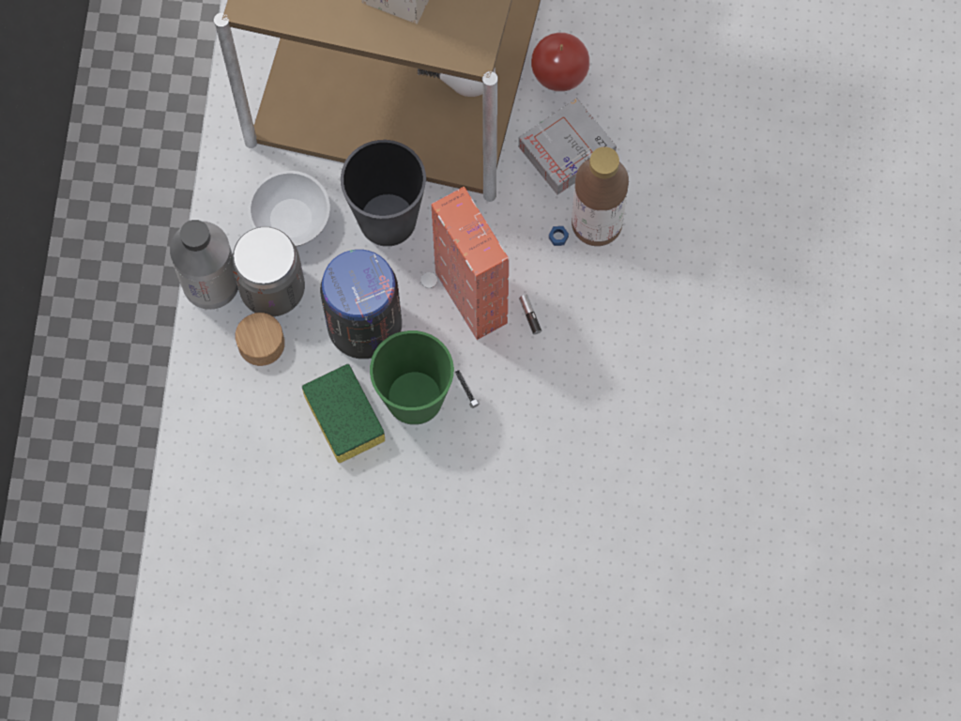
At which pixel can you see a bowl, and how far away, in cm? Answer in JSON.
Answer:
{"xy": [290, 206], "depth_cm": 243.2}

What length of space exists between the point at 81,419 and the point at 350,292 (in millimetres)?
951

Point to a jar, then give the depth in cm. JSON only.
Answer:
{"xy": [267, 271], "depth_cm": 230.9}

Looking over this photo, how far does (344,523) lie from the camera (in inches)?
91.41

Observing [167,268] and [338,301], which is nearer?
[338,301]

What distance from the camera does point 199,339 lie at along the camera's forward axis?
7.833ft

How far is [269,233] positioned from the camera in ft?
7.621

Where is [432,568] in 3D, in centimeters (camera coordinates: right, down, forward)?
(-5.0, 21.5, 230.6)

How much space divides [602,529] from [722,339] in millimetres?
248

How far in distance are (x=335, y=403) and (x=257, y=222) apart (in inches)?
9.03

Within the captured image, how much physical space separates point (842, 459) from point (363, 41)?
0.666 meters

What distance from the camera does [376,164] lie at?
2377 mm

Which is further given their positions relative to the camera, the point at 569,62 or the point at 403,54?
the point at 569,62

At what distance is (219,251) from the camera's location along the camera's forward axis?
2.301 meters

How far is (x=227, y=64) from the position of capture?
2.264 m

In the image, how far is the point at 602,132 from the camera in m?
2.434

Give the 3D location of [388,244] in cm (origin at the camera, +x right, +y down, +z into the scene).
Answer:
(-10.0, -12.5, 241.3)

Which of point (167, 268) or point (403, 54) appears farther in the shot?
point (167, 268)

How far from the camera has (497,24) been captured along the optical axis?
218.4 cm
